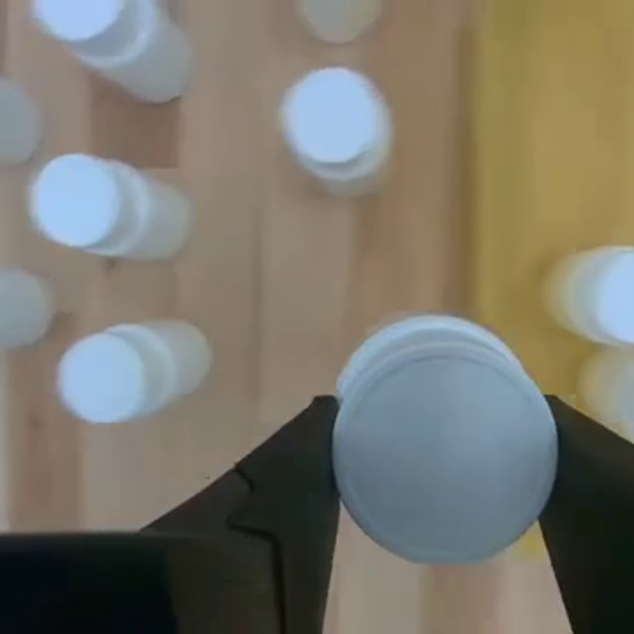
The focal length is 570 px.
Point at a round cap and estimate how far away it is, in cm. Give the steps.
Pixel: (333, 106)
Edge pixels: (286, 131), (380, 100)
Size in the image = √((380 - 286)² + (131 - 100)²) = 99 px
True size ≈ 3.6 cm
Depth = focal length · true size / size in the image = 570 · 3.6 / 99 = 20.7 cm
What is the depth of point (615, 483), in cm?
7.1
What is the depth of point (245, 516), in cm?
6.1
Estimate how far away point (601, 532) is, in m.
0.075
